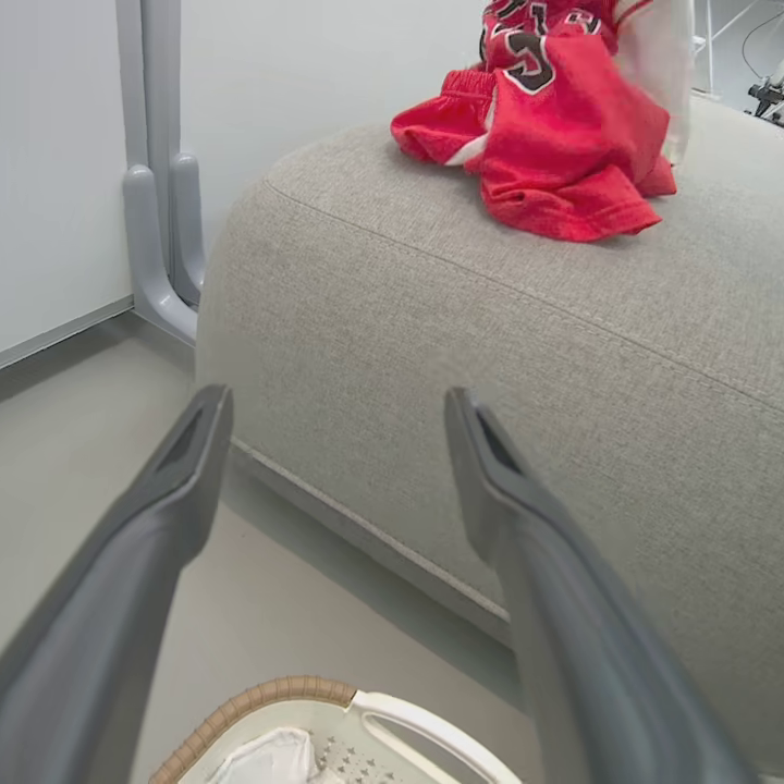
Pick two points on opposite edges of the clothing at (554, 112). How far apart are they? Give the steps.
Real size ≈ 15.0 cm
Edges: (481, 52), (654, 195)
Apparent size = √((654 − 481)² + (195 − 52)²) = 224 px
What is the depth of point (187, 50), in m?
0.575
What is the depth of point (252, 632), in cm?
41.2
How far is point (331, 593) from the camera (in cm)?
45.0
